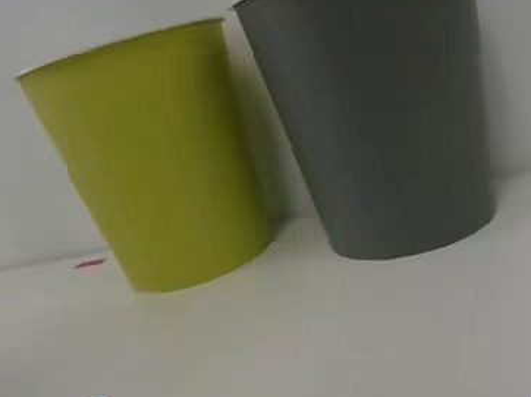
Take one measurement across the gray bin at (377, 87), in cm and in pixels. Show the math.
Physical size ≈ 16.1 cm
Opposite edges: (287, 133), (479, 79)
Size in the image = √((479 − 287)² + (133 − 79)²) = 199 px
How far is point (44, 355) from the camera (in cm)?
49.8
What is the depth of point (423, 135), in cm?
43.9
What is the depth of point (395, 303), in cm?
40.7
